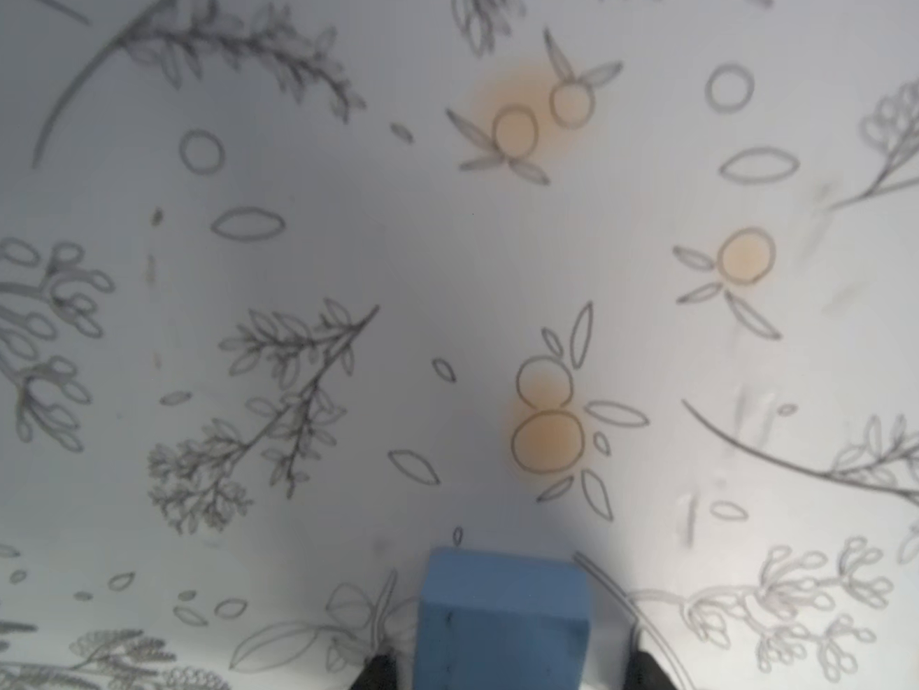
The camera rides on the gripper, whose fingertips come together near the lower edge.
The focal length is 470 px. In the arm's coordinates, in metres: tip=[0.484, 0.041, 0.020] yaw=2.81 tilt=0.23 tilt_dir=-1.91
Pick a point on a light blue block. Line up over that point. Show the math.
Light blue block: at (503, 615)
Where the gripper would land: (503, 674)
Gap right in the picture ≈ -0.001 m
Gap up in the picture ≈ 0.021 m
Picture right, in the arm's axes = (cos(yaw), sin(yaw)) = (cos(2.81), sin(2.81)) = (-0.946, 0.326)
Picture up, in the arm's axes = (-sin(yaw), cos(yaw)) = (-0.326, -0.946)
Move = gap right × picture right + gap up × picture up = -0.001 × (-0.946, 0.326) + 0.021 × (-0.326, -0.946) = (-0.006, -0.020) m
New position = tip + move = (0.484, 0.041) + (-0.006, -0.020) = (0.478, 0.021) m
Distance to move = √((-0.006)² + (-0.020)²) = 0.021 m
Lined up before moving (within 0.02 m)? 0.021 ≥ 0.02, so no
